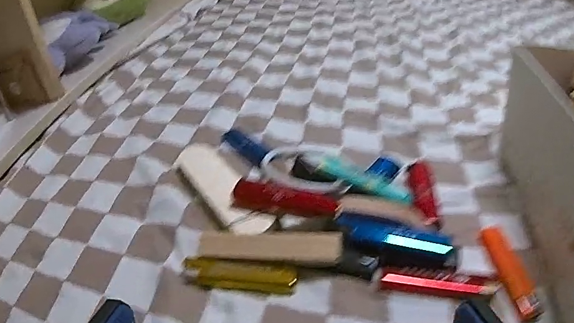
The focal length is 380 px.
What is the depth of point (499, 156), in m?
0.341
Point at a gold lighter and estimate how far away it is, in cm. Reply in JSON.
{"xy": [217, 274], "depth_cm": 24.6}
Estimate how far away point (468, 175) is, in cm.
32.5
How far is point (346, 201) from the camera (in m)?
0.278
